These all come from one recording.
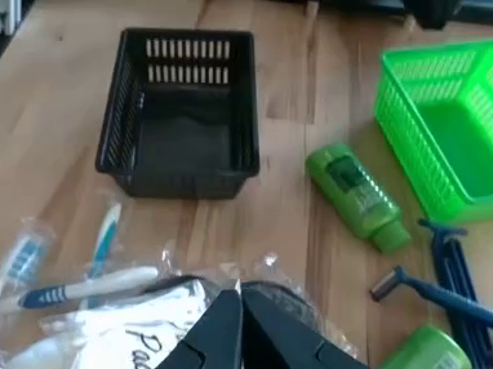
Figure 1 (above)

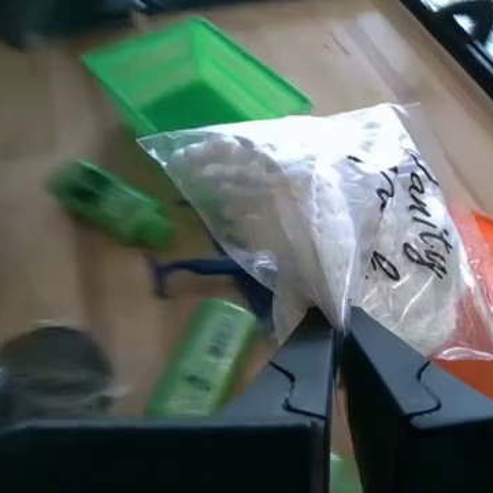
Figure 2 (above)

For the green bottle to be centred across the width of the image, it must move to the right.
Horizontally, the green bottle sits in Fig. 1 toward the right.
